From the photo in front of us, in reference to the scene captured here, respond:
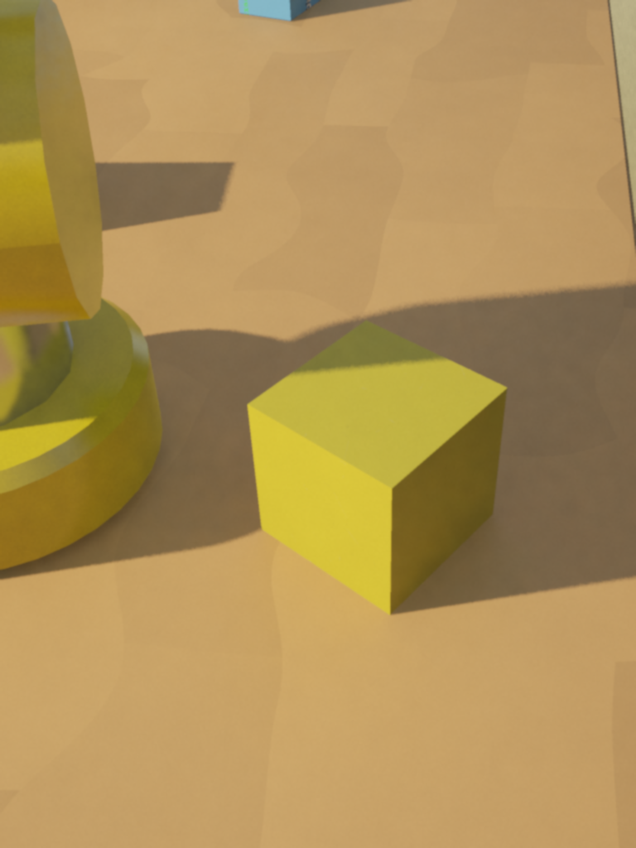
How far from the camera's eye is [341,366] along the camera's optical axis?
10.25 inches

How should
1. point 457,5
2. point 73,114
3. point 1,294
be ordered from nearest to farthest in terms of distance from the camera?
point 1,294
point 73,114
point 457,5

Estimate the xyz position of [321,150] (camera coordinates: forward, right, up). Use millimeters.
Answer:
(458, 2, 127)

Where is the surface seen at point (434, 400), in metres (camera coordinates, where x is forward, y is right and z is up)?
(0.248, 0.029, 0.006)

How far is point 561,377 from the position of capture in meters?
0.327

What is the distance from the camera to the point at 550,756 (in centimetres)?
22.5

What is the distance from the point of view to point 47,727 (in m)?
0.236

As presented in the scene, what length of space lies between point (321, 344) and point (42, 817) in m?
0.182

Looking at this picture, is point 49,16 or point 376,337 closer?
point 49,16

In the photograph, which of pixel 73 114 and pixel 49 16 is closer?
pixel 49 16

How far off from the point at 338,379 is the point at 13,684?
0.112 m

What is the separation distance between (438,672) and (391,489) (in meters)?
0.051

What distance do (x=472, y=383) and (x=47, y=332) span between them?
0.115 metres

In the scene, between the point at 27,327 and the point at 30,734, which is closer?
the point at 30,734

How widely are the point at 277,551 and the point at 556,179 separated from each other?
23.8 cm

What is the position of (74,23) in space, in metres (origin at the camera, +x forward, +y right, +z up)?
(0.597, -0.147, 0.243)

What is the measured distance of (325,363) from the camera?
0.261m

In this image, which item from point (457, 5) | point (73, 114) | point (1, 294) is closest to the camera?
point (1, 294)

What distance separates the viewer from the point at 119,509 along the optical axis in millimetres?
284

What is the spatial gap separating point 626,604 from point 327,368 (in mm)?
99

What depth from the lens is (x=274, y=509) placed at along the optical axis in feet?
0.886

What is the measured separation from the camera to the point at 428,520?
249mm

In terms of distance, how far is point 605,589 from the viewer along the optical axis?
260 mm
